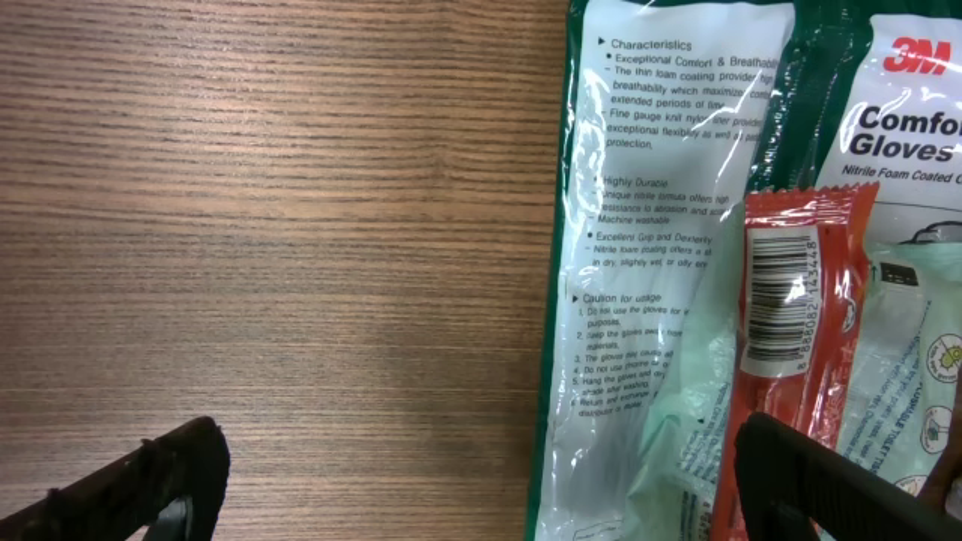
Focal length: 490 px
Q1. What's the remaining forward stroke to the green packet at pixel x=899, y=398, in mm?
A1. 27 mm

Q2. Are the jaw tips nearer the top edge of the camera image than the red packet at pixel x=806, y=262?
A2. no

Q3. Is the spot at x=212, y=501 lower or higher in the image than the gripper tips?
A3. lower

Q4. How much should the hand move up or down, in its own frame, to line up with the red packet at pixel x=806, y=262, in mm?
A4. up by 30 mm

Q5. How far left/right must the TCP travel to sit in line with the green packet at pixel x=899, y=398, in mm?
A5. right by 108 mm

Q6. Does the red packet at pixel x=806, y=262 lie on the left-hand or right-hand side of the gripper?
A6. right

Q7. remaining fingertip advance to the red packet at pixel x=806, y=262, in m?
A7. 0.020 m

